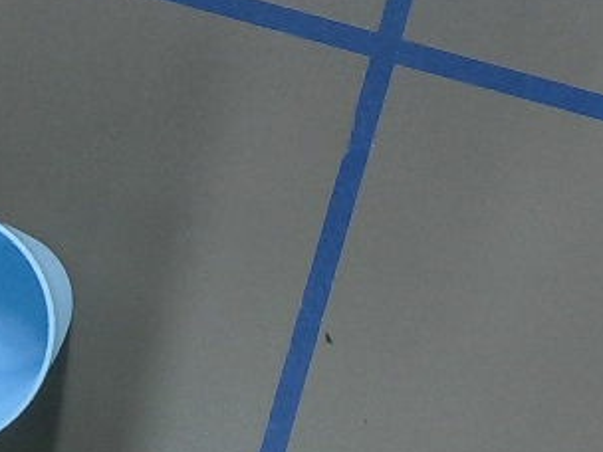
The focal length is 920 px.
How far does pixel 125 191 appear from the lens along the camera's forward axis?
363 mm

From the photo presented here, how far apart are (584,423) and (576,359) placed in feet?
0.083

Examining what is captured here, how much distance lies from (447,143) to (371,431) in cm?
11.9

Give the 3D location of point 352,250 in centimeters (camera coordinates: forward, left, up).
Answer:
(36.9, -2.0, -1.0)

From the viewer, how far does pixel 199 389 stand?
14.43 inches

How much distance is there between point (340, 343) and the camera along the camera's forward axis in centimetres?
36.9

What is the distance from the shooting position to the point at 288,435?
369 mm

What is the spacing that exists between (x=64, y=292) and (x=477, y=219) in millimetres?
164

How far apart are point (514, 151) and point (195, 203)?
129mm

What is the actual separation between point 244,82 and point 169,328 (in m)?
0.103

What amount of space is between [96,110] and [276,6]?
83mm

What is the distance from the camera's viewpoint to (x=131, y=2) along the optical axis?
0.361 meters

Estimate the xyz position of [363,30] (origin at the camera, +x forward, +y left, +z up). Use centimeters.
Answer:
(36.7, -2.5, 7.8)

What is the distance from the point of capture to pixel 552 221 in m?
0.373

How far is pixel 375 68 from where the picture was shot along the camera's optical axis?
36.7cm

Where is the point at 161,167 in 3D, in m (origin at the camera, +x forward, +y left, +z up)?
(0.363, 0.056, 0.023)

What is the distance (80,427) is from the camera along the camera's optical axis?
364 mm

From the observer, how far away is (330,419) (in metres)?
0.370
